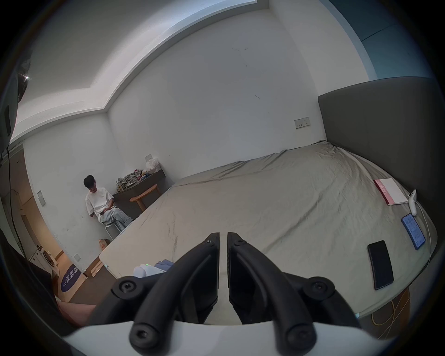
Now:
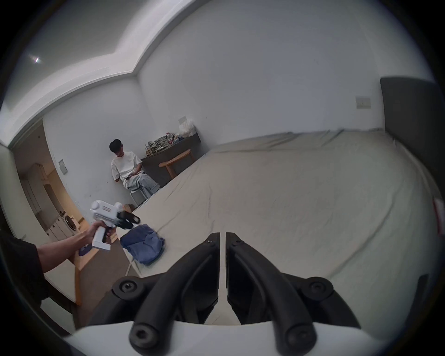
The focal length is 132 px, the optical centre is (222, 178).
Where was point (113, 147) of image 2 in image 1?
[87, 182]
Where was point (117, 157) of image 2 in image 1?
[91, 193]
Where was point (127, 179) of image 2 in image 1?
[101, 213]
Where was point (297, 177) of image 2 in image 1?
[238, 197]
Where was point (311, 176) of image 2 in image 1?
[248, 194]
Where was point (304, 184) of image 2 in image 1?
[243, 201]
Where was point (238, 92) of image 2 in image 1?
[194, 131]
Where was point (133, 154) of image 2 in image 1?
[105, 190]
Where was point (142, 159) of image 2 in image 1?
[113, 195]
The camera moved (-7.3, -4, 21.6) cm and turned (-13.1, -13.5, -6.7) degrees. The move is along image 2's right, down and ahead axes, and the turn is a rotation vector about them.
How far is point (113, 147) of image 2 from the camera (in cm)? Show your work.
Match in image 1: (87, 182)
Lens distortion: too large to triangulate
Depth ≈ 140.4 cm
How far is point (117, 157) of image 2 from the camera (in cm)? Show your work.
Match in image 1: (91, 193)
Lens distortion: too large to triangulate
Depth ≈ 155.3 cm
